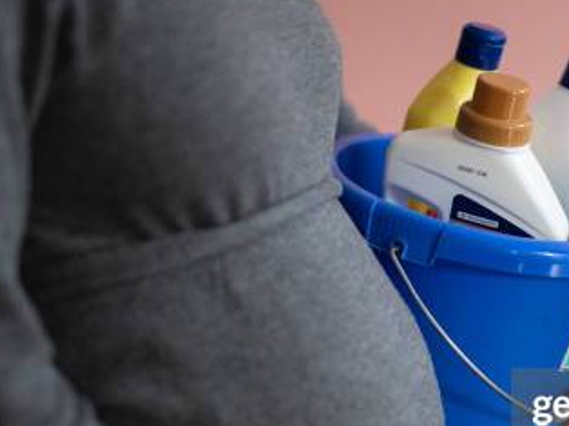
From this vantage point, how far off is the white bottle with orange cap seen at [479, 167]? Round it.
5ft
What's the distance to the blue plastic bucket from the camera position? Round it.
4ft
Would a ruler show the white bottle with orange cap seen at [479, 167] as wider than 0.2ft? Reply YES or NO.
YES
